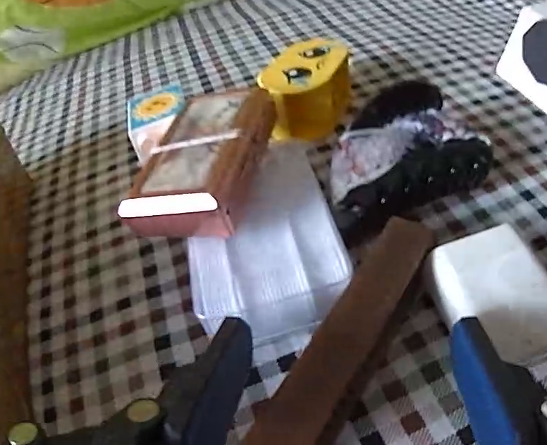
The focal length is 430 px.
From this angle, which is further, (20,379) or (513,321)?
(20,379)

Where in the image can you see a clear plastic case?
(277, 257)

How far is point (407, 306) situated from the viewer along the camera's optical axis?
0.13 meters

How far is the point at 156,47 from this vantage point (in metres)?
0.34

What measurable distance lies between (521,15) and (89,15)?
37.0cm

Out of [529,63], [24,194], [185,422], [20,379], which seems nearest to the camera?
[185,422]

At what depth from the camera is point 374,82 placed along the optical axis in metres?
0.25

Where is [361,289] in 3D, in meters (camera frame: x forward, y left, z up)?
(0.125, -0.026, -0.020)

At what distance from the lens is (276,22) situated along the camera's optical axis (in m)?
0.34

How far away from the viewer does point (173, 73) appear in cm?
30.5

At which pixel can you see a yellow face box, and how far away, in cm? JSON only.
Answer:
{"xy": [306, 87], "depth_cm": 19.8}

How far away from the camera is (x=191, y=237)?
0.15 meters

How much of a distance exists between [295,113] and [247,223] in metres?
0.08

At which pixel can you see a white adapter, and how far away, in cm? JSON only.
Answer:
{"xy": [503, 284], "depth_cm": 11.8}

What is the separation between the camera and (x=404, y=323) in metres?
0.14

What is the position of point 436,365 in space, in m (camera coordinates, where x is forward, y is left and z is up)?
(0.127, -0.051, -0.047)

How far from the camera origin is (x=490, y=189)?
0.17 m

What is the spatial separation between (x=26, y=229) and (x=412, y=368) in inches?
8.04

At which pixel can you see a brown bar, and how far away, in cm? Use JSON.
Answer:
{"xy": [347, 340], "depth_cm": 11.4}

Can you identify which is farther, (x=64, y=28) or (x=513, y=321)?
(x=64, y=28)

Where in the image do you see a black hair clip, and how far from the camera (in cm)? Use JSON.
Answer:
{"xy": [411, 157], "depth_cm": 15.6}

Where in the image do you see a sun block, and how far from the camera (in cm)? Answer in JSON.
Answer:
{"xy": [155, 111], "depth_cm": 20.8}
